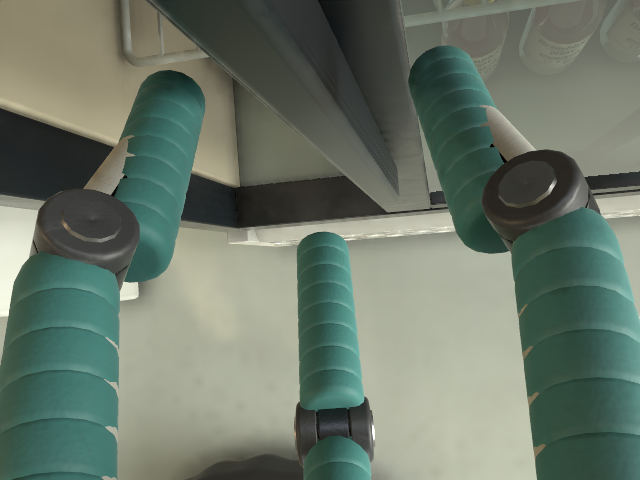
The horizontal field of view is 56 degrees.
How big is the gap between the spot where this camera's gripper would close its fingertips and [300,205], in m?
0.574

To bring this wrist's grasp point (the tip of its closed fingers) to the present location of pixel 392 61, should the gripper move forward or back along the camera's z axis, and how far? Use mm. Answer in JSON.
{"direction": "forward", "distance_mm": 38}

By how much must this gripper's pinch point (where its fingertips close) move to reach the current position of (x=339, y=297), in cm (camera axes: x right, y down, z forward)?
(0.6, 2.7, 1.1)

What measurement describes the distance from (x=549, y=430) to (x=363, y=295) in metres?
0.941

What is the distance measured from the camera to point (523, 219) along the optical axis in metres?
0.079

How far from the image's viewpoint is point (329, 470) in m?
0.116

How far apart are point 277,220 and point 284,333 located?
36.8 cm

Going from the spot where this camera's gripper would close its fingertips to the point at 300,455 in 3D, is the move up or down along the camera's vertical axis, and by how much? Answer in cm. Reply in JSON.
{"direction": "down", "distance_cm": 5.8}

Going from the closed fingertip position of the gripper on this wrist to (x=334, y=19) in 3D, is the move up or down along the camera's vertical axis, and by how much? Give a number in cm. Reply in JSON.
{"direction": "up", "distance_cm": 3.7}

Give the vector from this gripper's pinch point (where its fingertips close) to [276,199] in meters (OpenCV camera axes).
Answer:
(-0.050, -0.035, 0.579)

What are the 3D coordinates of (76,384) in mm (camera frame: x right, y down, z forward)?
(-28, 17, 68)

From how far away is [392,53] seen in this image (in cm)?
16.0

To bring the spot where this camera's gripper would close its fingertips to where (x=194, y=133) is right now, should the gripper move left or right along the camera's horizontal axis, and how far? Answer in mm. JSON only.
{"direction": "left", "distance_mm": 23}

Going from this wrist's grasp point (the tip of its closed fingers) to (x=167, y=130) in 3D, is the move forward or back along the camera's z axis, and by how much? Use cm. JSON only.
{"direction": "back", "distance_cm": 2.3}

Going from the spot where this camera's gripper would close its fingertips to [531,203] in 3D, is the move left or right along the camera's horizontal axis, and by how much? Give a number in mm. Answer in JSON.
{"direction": "right", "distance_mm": 30}

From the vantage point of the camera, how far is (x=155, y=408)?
1.068 m

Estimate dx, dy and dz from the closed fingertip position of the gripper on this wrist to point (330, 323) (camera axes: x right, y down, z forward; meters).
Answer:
(0.004, 0.032, 0.005)

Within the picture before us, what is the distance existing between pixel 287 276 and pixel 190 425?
318mm

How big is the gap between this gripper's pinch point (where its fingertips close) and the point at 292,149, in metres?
0.591

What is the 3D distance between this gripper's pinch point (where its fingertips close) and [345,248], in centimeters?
3.1
